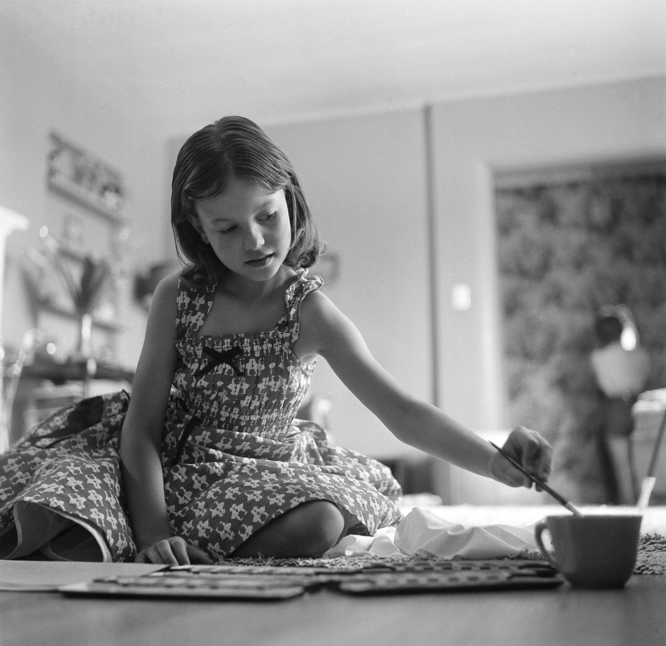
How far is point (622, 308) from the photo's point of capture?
142 inches

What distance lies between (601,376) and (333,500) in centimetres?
285

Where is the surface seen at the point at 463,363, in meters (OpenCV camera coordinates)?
(0.50, 0.15, 3.06)

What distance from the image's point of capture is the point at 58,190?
94.1 inches

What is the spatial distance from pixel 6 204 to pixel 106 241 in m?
0.40

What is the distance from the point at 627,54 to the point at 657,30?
38 centimetres

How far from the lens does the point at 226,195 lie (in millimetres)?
850

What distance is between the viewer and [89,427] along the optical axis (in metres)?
1.00

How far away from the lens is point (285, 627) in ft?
1.30

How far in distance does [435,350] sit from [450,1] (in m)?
2.19

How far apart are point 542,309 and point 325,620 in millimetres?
3436

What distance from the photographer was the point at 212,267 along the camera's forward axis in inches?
38.3

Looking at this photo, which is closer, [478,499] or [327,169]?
[327,169]

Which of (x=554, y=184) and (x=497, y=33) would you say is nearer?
(x=497, y=33)

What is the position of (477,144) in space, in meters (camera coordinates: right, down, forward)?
(0.54, -0.67, 2.97)

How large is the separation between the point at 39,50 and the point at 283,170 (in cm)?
40

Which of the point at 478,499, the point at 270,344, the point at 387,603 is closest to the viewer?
the point at 387,603

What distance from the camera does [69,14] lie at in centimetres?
104

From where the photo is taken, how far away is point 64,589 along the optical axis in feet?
1.65

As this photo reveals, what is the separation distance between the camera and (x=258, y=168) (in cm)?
87

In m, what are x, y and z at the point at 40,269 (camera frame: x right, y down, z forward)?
(-0.86, -0.16, 2.35)

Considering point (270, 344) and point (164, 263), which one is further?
point (164, 263)

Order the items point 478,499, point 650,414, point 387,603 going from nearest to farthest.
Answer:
point 387,603, point 478,499, point 650,414
